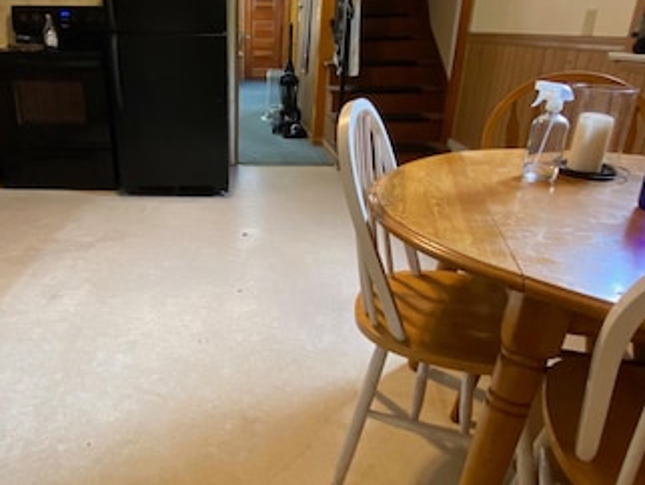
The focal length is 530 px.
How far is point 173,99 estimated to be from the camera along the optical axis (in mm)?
3154

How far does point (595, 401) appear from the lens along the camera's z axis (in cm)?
82

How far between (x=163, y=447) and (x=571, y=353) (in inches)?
40.7

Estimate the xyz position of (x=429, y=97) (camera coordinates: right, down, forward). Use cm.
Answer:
(83, -120, 453)

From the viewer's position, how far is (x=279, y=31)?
31.3 feet

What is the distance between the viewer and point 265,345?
6.32 ft

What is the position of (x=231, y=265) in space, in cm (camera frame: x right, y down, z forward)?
(-45, 11, 250)

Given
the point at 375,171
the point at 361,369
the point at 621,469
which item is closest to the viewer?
the point at 621,469

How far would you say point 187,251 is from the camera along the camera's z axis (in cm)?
261

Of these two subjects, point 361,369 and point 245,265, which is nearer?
point 361,369

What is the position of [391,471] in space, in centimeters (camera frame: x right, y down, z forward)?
(17, 60, 146)

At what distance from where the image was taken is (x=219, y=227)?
2.94 m

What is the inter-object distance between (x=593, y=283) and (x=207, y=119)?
2.79 metres

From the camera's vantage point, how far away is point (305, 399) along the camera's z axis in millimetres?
1681

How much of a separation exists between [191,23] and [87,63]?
0.69m

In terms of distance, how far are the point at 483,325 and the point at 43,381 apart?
1338 mm

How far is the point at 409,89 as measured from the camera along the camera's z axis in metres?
4.49

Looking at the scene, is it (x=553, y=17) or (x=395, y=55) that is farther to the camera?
(x=395, y=55)

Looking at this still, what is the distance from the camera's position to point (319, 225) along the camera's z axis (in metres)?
3.06

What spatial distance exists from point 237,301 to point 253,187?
1.61 m

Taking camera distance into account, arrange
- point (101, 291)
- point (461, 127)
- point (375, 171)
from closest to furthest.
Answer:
1. point (375, 171)
2. point (101, 291)
3. point (461, 127)

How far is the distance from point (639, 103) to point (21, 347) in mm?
2180

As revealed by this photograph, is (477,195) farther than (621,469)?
Yes
